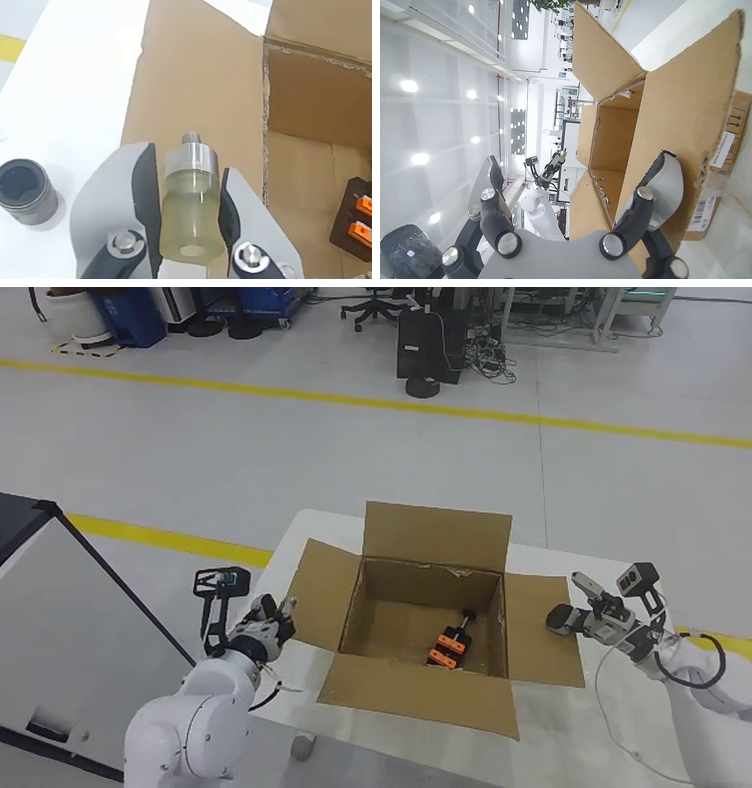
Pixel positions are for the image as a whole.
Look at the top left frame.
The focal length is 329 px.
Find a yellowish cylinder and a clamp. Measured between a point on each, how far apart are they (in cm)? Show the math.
Yellowish cylinder: pixel (191, 212), depth ≈ 11.9 cm
Clamp: pixel (366, 224), depth ≈ 43.0 cm
Gap in the image plane ≈ 23.2 cm
Depth gap = 43.0 - 11.9 = 31.1 cm
Distance = √(gap in the image plane² + depth gap²) = √(23.2² + 31.1²) = 38.8 cm
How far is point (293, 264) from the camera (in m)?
0.09
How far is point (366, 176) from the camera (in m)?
0.49
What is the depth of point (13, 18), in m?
1.14
